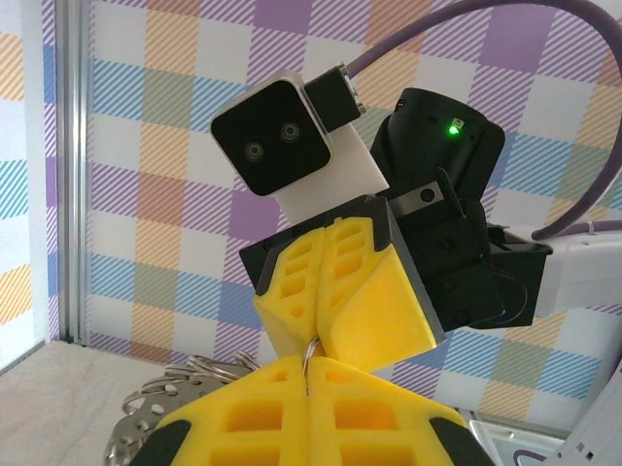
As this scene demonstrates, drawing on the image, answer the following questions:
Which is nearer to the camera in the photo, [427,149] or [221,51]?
[427,149]

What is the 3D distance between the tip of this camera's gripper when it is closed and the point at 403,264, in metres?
0.044

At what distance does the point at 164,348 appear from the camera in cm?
77.8

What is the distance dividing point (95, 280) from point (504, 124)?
0.791m

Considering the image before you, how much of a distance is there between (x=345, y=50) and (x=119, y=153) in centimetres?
42.8

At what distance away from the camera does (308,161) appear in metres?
0.164

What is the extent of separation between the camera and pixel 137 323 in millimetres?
769

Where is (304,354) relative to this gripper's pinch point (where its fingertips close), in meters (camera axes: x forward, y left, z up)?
(0.002, 0.001, 0.005)

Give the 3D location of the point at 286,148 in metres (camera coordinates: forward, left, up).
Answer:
(0.162, 0.008, 0.036)

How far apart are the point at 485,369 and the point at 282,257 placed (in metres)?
0.699

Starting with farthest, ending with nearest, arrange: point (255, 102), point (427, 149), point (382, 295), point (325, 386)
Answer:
point (427, 149) > point (255, 102) > point (382, 295) > point (325, 386)

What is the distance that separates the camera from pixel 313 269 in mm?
127

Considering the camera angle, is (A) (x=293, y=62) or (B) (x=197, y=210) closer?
(A) (x=293, y=62)

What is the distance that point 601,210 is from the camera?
61.1cm

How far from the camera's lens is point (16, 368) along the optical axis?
63.3cm

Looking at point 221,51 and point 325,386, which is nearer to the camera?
point 325,386

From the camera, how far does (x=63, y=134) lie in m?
0.647

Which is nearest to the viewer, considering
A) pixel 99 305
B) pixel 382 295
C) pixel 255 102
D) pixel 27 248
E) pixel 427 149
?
pixel 382 295

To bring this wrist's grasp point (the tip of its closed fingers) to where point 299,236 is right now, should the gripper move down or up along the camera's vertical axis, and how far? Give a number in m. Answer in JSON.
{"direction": "up", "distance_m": 0.034}

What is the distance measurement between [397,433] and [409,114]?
0.206m

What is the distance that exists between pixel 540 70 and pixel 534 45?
0.038 metres

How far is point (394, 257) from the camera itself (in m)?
0.110

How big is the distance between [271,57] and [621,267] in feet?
1.747

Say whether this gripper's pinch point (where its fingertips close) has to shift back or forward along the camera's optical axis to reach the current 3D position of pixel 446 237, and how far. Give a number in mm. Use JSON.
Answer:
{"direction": "forward", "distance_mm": 71}

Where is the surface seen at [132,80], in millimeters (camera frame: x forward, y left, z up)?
(638, 291, 260)

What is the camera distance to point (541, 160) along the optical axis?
601 millimetres

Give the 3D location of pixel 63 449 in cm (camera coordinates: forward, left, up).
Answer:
(50.7, 32.5, -29.0)
